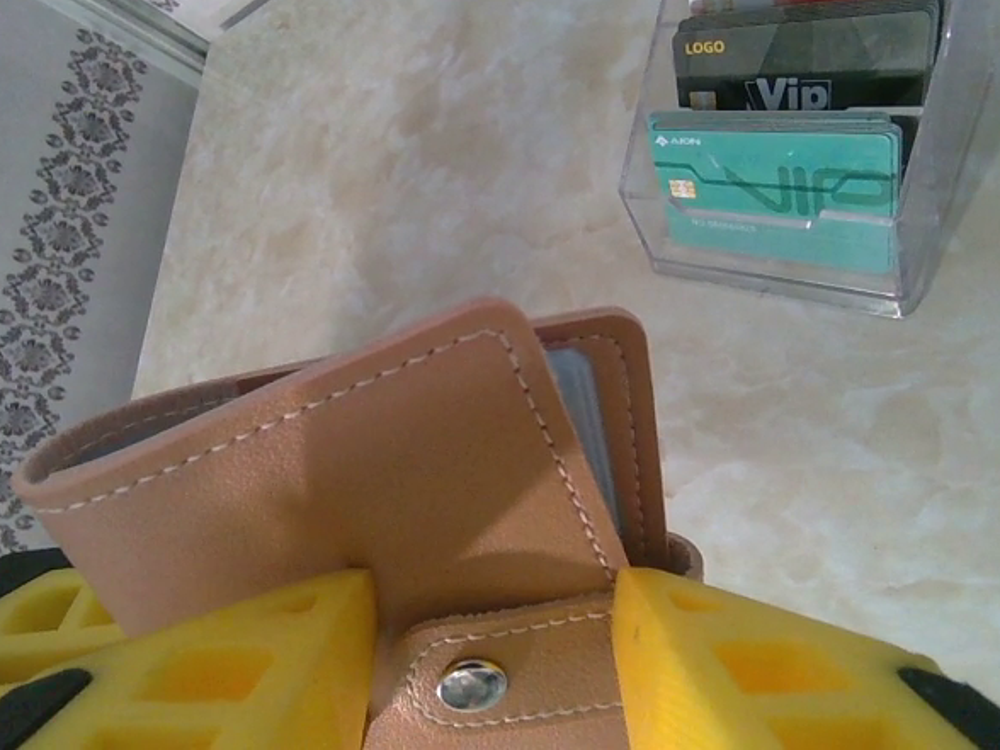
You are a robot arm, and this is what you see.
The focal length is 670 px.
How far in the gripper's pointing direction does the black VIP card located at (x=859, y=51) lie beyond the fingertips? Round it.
Roughly 16 cm.
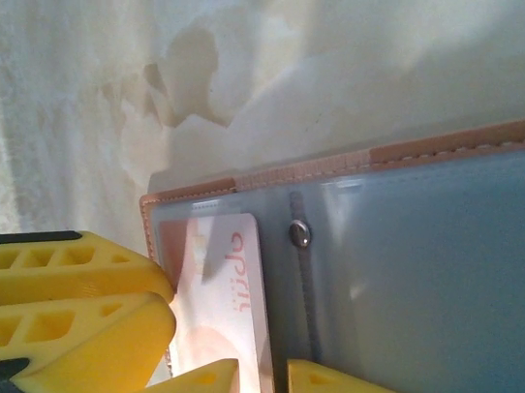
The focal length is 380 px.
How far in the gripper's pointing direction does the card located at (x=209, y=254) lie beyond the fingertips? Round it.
Roughly 3 cm.
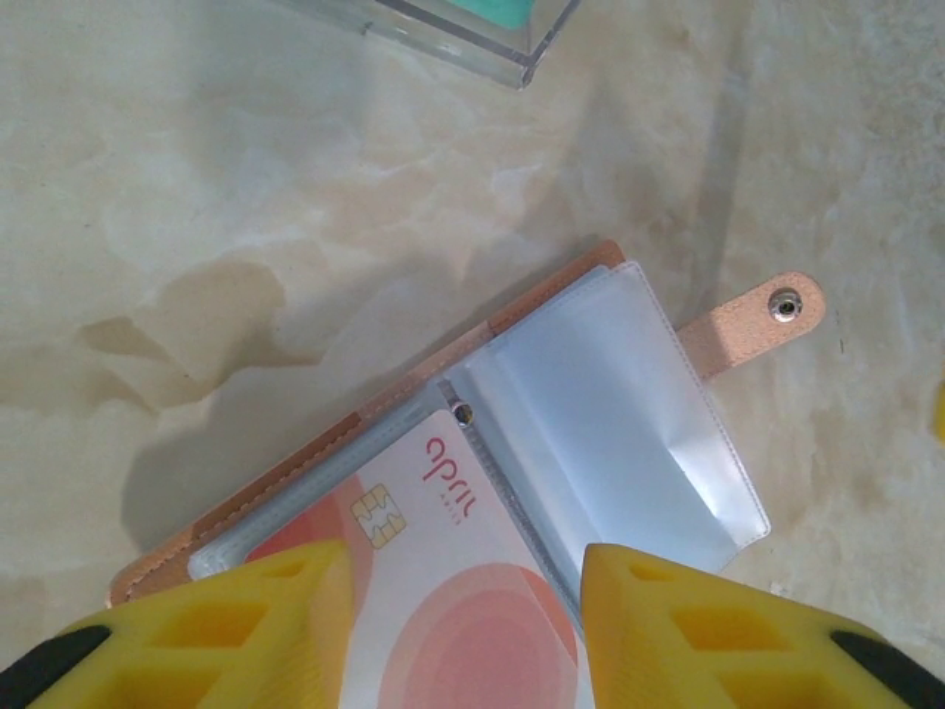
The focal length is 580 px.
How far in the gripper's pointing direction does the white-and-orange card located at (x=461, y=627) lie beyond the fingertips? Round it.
Roughly 2 cm.
